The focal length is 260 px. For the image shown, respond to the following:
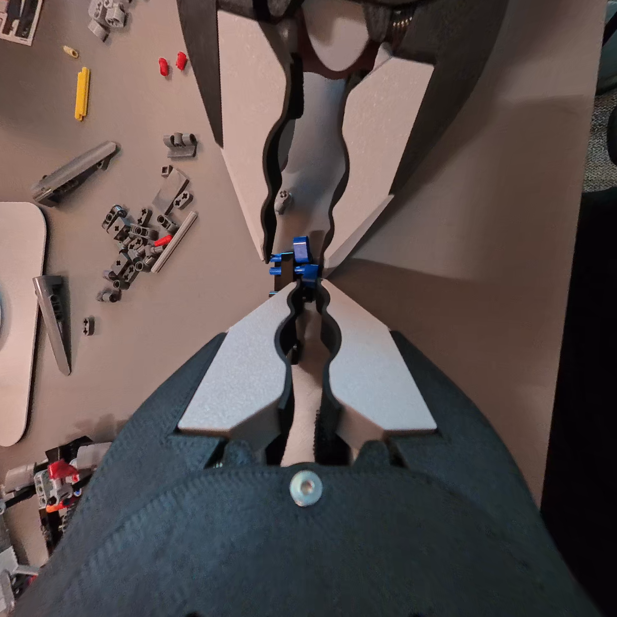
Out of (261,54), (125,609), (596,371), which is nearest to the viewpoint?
(125,609)

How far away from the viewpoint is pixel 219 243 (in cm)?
18.6

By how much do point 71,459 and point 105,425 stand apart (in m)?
0.03

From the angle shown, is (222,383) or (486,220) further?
(486,220)

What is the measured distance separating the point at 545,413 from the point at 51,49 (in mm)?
473

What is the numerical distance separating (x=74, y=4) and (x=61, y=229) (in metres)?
0.20

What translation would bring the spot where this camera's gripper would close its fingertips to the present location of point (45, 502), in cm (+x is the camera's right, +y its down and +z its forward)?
(-18.2, 15.0, 2.8)

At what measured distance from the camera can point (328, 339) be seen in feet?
0.35

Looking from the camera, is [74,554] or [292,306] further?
[292,306]

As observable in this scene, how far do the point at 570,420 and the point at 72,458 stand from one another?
0.32 m

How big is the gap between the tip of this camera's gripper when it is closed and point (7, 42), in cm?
40.2

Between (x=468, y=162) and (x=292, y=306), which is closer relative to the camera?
(x=292, y=306)

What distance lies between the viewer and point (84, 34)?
0.745 feet

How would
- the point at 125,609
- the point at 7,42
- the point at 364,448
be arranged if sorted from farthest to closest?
the point at 7,42 → the point at 364,448 → the point at 125,609

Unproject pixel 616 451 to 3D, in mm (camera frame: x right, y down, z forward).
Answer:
(211, 98, 178)

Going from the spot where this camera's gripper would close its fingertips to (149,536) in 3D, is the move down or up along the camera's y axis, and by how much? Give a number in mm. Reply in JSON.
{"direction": "down", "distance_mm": 54}

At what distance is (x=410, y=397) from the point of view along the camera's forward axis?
7.1cm

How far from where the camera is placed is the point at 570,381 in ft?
0.43

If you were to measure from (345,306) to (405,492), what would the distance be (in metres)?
0.07

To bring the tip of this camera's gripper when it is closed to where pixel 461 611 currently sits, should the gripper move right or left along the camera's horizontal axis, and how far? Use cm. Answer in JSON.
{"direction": "right", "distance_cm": 2.1}

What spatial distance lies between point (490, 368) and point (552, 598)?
0.380 feet

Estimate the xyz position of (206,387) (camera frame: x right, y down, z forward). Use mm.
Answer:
(-29, 22, 74)

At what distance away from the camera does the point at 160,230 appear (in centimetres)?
20.1

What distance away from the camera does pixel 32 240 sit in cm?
23.6

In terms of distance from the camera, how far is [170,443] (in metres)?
0.06

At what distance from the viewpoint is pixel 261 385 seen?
74mm

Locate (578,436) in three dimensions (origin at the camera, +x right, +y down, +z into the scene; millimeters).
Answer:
(140, 67, 135)
